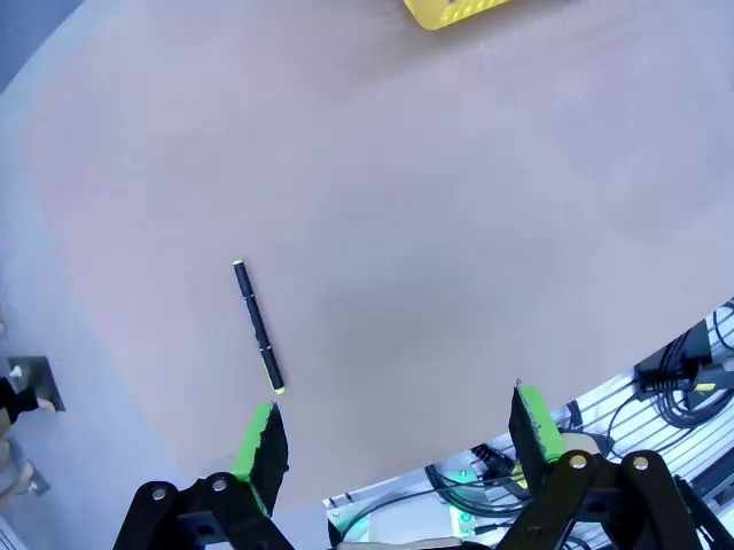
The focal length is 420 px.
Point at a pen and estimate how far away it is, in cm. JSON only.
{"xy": [258, 328], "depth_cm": 37.7}
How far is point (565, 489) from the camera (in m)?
0.080
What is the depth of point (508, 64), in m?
0.313
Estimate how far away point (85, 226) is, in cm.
38.6
